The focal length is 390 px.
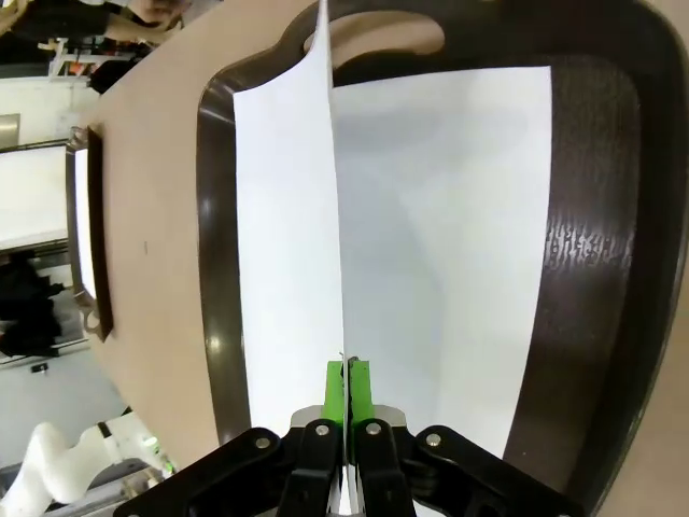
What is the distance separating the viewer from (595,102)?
0.115 meters

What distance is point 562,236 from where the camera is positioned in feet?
0.445

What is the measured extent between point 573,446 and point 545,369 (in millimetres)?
40

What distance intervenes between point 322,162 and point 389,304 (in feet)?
0.285

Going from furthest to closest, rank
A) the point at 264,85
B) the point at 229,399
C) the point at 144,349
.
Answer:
the point at 144,349 > the point at 229,399 > the point at 264,85

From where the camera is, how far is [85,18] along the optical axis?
4.733 feet

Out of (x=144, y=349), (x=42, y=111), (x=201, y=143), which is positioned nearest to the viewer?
(x=201, y=143)

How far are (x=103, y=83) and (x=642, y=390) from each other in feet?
10.526

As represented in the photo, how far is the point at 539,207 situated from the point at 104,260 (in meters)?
0.669

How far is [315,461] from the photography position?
89 mm

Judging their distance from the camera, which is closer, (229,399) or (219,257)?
(219,257)

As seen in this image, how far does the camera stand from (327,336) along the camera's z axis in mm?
233

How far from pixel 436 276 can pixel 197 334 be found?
0.280 m

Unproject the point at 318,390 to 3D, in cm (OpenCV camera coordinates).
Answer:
(-1.8, 7.9, 24.8)

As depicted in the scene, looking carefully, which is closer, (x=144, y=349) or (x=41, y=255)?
(x=144, y=349)

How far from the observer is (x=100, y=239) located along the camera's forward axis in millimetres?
573

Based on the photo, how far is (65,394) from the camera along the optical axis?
351.7cm

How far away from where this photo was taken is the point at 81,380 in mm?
3663

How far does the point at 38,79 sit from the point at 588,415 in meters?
4.655

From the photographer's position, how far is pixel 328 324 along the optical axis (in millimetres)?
230

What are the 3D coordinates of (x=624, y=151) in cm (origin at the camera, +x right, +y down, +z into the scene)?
(10.3, -4.4, 11.1)

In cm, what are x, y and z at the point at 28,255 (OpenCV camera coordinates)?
(-330.7, -15.6, 306.8)

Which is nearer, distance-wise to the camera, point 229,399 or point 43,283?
point 229,399
